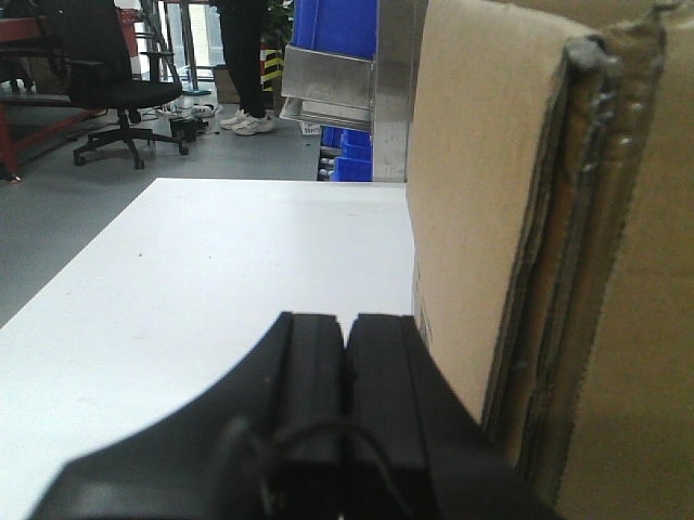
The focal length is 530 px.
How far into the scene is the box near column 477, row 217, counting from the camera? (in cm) 14.7
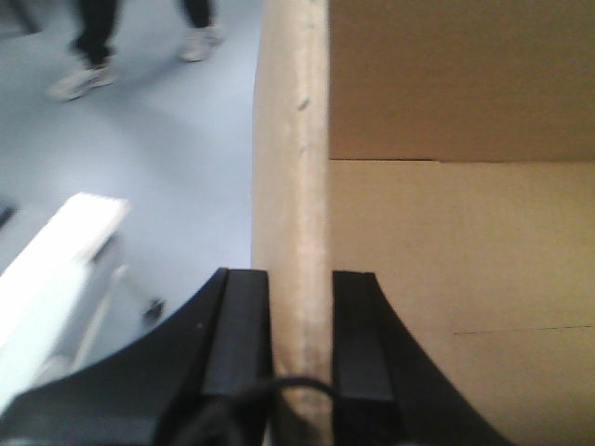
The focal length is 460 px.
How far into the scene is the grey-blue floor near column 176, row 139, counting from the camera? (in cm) 152.1
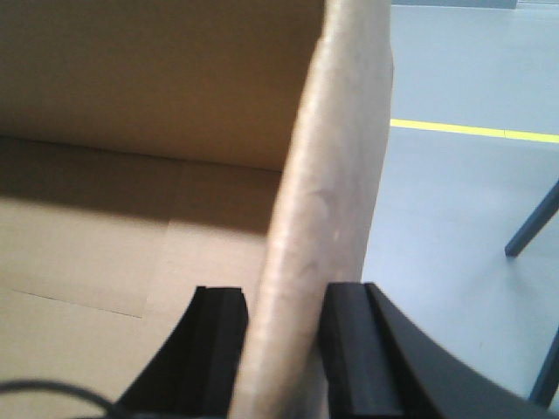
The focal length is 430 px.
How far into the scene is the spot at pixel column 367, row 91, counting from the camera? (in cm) 15.3
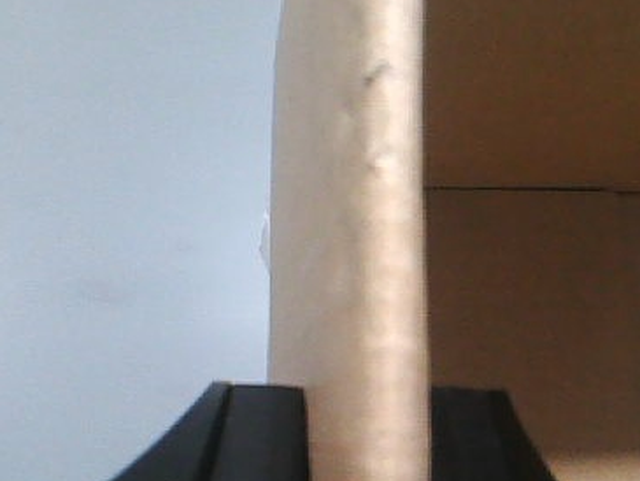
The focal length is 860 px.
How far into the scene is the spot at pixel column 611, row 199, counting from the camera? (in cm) 35.8
